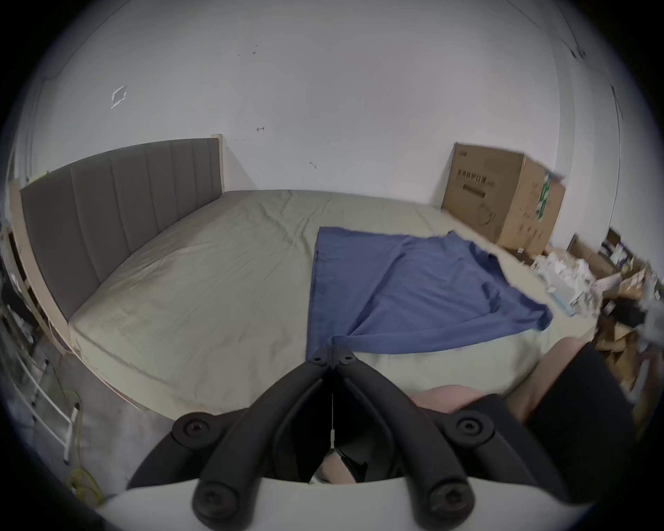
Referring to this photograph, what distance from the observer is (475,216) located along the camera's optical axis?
92.3 centimetres

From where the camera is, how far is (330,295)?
15.00 inches

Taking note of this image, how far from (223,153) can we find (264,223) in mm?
789

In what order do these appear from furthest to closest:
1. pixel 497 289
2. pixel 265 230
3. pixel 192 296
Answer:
1. pixel 265 230
2. pixel 497 289
3. pixel 192 296

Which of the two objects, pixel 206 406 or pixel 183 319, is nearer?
pixel 206 406

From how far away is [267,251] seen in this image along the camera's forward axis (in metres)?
0.501

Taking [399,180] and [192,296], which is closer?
[192,296]

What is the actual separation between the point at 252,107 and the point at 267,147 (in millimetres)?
285

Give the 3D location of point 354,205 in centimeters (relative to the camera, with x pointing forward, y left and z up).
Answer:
(94.8, -10.9, 29.6)

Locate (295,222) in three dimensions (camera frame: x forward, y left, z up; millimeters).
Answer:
(692, 129, 156)

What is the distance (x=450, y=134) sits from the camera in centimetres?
99.2

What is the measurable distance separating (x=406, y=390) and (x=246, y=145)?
1.349 m

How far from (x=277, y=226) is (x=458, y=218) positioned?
108.7 centimetres

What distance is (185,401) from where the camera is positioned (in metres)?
0.172

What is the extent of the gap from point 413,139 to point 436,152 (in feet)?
0.621

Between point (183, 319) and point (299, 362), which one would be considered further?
point (183, 319)

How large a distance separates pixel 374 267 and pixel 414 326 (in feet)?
0.635

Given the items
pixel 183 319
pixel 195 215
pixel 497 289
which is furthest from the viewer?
pixel 195 215

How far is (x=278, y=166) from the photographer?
1095 millimetres

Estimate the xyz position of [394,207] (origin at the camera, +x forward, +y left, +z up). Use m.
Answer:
(1.024, -0.341, 0.318)

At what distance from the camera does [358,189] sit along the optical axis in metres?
1.203

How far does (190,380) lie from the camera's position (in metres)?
0.198

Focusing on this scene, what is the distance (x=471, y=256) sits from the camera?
0.589 metres
